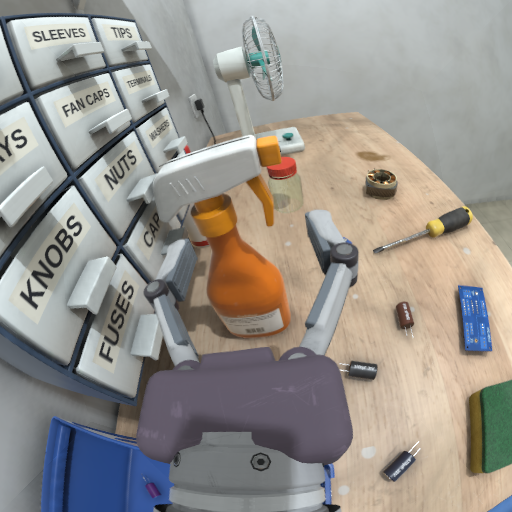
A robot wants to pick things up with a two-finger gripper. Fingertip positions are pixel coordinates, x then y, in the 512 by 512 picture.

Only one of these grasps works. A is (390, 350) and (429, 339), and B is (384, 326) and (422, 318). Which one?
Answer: B

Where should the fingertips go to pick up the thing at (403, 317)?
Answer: [[388, 319], [417, 315]]

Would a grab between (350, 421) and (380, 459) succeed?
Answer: No

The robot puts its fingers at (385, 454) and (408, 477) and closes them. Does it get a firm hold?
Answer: Yes

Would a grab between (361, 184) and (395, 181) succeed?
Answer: Yes

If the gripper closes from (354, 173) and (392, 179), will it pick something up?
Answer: No

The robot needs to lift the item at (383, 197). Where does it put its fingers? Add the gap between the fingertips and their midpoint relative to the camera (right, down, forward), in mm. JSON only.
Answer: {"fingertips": [[360, 185], [401, 191]], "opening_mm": 84, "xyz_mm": [246, -133, 425]}

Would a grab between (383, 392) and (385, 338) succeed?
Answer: No

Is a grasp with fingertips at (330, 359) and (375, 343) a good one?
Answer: No

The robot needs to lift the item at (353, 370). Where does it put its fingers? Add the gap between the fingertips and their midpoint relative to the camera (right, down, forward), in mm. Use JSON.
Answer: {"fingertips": [[358, 389], [365, 355]], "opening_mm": 40, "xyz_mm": [114, 126, 227]}

